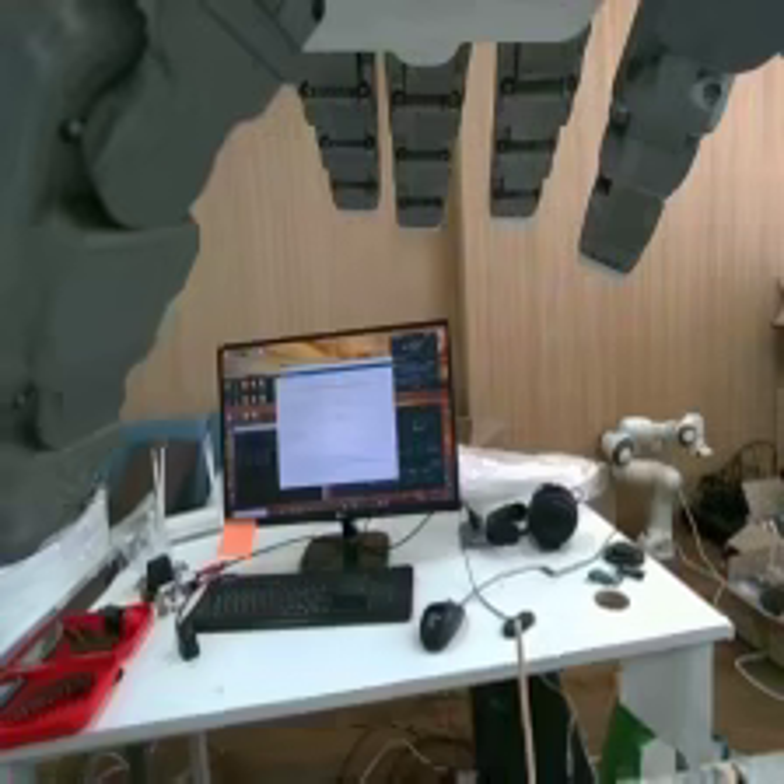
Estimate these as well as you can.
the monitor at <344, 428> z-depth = 108.5 centimetres.
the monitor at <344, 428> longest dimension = 52.0 centimetres.
